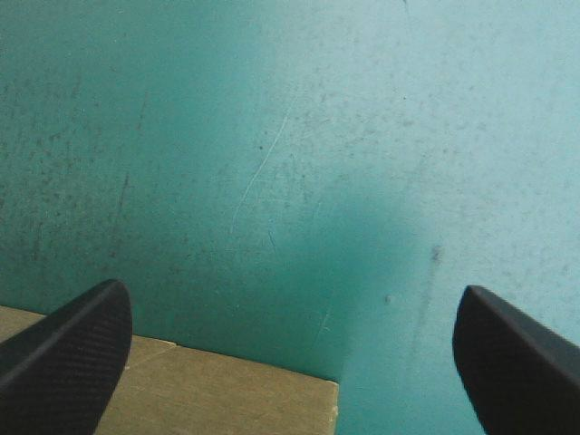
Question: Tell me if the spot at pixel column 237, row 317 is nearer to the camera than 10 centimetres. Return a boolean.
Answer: false

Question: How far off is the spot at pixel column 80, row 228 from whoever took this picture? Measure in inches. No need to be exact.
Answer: approx. 11 inches

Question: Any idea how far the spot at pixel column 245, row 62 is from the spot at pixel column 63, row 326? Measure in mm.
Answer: approx. 210 millimetres

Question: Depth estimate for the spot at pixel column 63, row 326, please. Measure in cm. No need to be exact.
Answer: approx. 9 centimetres

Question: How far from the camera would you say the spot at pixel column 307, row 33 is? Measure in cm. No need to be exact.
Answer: approx. 27 centimetres

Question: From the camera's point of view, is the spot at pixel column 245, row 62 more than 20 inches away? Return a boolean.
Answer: false

